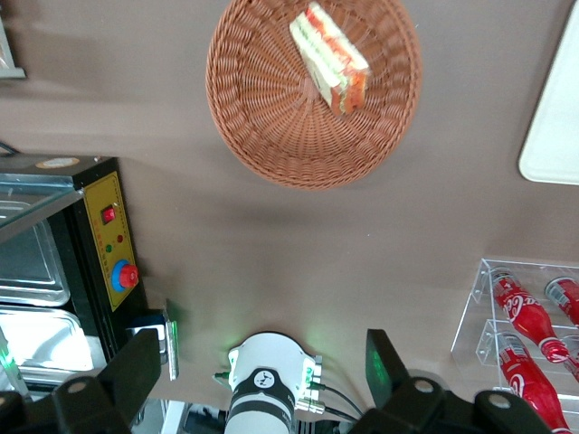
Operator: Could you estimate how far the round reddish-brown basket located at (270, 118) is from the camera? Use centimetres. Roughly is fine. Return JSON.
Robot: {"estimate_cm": 54}
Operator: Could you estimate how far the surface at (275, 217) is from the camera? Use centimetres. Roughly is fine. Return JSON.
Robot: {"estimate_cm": 63}
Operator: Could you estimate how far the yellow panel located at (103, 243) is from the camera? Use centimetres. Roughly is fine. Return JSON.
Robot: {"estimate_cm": 58}
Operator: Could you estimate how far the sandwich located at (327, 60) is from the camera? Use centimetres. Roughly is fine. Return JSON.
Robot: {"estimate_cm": 42}
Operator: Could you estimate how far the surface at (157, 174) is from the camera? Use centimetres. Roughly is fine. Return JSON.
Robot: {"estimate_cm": 62}
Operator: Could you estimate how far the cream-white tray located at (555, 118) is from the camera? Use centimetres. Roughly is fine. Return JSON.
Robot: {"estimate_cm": 51}
